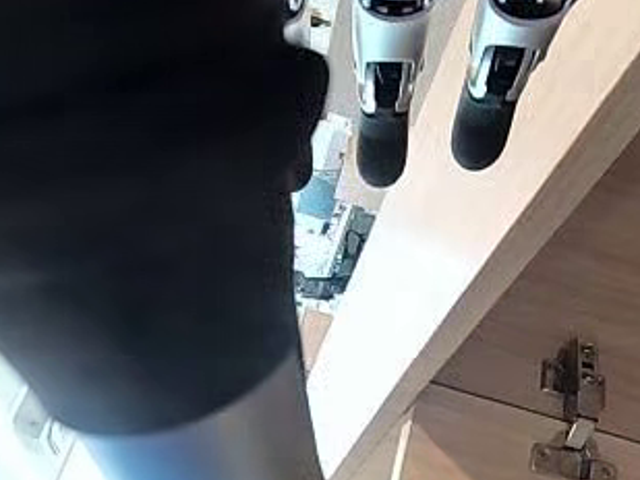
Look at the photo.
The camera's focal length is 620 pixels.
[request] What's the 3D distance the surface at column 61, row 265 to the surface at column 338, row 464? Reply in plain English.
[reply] Straight line: 45.2 cm.
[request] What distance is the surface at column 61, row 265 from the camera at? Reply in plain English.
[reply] About 6.0 cm.
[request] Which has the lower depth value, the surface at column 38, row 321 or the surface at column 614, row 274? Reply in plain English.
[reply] Closer: the surface at column 38, row 321
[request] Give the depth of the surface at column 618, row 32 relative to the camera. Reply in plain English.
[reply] That's 24.3 cm.
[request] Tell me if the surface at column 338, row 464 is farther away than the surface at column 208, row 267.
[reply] yes
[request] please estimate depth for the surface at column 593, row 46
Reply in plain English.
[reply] That's 26.0 cm.
